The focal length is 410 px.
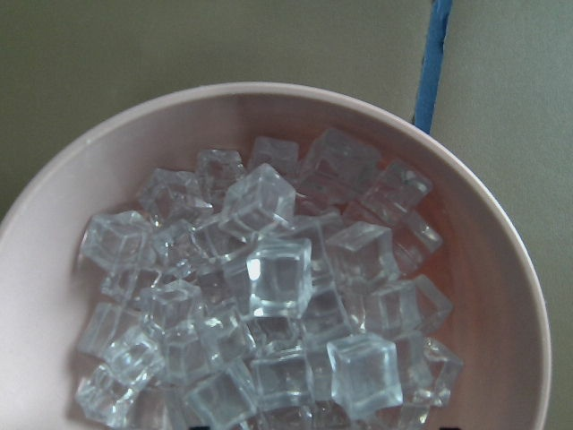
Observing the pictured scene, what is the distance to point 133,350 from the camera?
0.611 ft

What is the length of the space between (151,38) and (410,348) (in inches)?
7.99

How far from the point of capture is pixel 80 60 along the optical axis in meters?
0.23

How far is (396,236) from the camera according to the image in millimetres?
180

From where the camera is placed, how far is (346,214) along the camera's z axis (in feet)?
0.58

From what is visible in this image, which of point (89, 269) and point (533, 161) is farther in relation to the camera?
point (533, 161)

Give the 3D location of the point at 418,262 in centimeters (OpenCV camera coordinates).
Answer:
(5.8, 2.2, 18.4)

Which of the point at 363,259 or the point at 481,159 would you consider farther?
the point at 481,159

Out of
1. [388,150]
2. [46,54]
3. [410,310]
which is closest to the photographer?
[388,150]

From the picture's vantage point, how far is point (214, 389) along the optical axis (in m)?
0.18

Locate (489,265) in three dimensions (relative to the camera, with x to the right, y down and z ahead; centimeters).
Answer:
(7.5, 1.9, 15.5)

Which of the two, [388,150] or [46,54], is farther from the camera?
[46,54]

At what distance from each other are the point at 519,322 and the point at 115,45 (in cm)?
23.3

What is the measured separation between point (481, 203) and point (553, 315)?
0.501 ft

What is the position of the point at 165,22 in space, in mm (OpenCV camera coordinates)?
(-66, -103, 223)

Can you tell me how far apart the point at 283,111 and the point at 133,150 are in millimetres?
58

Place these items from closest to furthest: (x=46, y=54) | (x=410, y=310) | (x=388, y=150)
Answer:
(x=388, y=150) → (x=410, y=310) → (x=46, y=54)

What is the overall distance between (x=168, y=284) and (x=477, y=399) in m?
0.14

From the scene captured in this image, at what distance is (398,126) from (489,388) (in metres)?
0.12

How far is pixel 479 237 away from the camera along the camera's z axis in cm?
15.1

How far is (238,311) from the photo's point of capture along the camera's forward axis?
0.593ft

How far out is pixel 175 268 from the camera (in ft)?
0.61

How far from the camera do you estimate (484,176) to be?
23.0cm
